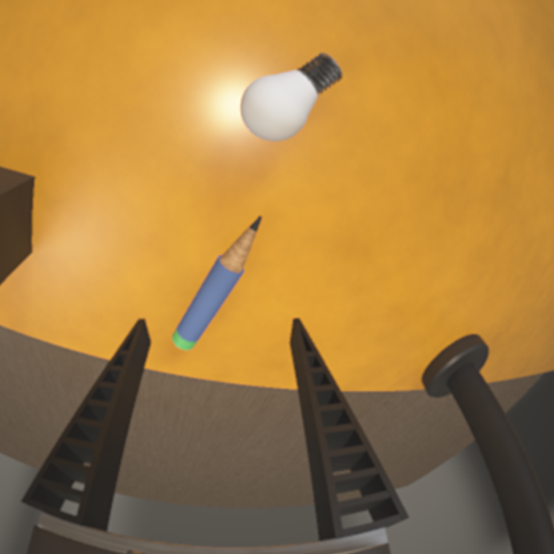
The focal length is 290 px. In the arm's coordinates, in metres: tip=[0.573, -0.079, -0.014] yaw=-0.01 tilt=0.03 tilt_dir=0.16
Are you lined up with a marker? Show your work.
Marker: at (215, 290)
Where the gripper would land: (219, 293)
Gap right in the picture: about -0.002 m
Gap up in the picture: about 0.002 m
Picture right, in the arm's axes = (cos(yaw), sin(yaw)) = (cos(-0.01), sin(-0.01)) = (1.000, -0.010)
Picture up, in the arm's axes = (-sin(yaw), cos(yaw)) = (0.010, 1.000)
Move = gap right * picture right + gap up * picture up = -0.002 * (1.000, -0.010) + 0.002 * (0.010, 1.000) = (-0.002, 0.002) m
New position = tip + move = (0.573, -0.079) + (-0.002, 0.002) = (0.571, -0.077) m
Distance to move = sqrt((-0.002)^2 + 0.002^2) = 0.003 m
Lined up (within 0.02 m)? 0.003 < 0.02, so yes
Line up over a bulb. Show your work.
Bulb: at (287, 98)
Where the gripper would land: (219, 293)
Gap right in the picture: about 0.033 m
Gap up in the picture: about 0.108 m
Picture right, in the arm's axes = (cos(yaw), sin(yaw)) = (cos(-0.01), sin(-0.01)) = (1.000, -0.010)
Picture up, in the arm's axes = (-sin(yaw), cos(yaw)) = (0.010, 1.000)
Move = gap right * picture right + gap up * picture up = 0.033 * (1.000, -0.010) + 0.108 * (0.010, 1.000) = (0.034, 0.108) m
New position = tip + move = (0.573, -0.079) + (0.034, 0.108) = (0.607, 0.029) m
Distance to move = sqrt(0.034^2 + 0.108^2) = 0.113 m
Lined up before moving (within 0.02 m)? 0.113 >= 0.02, so no
